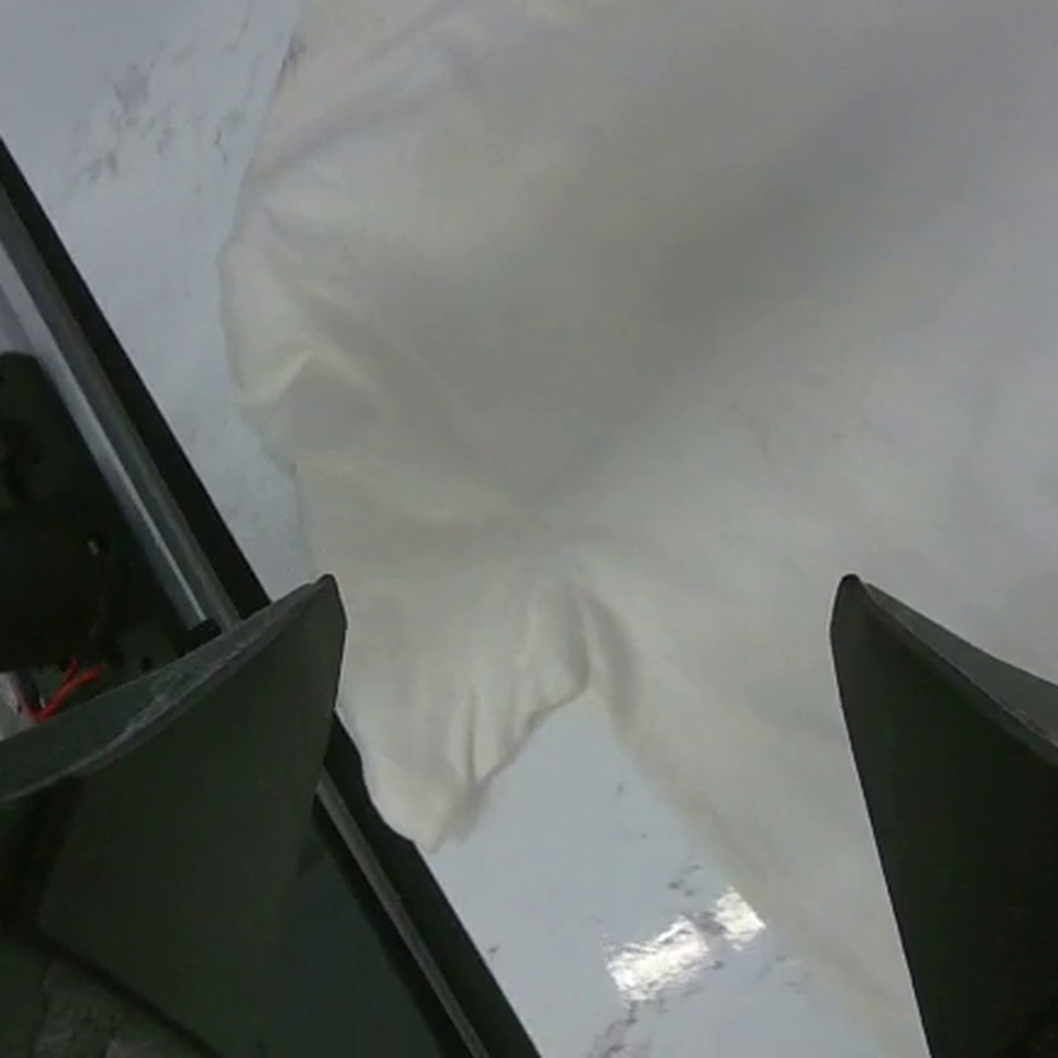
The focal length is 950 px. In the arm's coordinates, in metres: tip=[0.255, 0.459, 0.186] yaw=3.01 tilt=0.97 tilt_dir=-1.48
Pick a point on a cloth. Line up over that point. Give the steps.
Cloth: pixel (711, 254)
Going straight down, the gripper lands at: (750, 575)
Gap right in the image ~ -0.010 m
Gap up in the image ~ 0.107 m
Image right, in the arm's axes = (cos(yaw), sin(yaw)) = (cos(3.01), sin(3.01)) = (-0.991, 0.131)
Image up, in the arm's axes = (-sin(yaw), cos(yaw)) = (-0.131, -0.991)
Move = gap right * image right + gap up * image up = -0.010 * (-0.991, 0.131) + 0.107 * (-0.131, -0.991) = (-0.004, -0.107) m
New position = tip + move = (0.255, 0.459) + (-0.004, -0.107) = (0.251, 0.352) m
Distance to move = sqrt((-0.004)**2 + (-0.107)**2) = 0.107 m
Lined up already (within 0.02 m)? 0.107 >= 0.02, so no
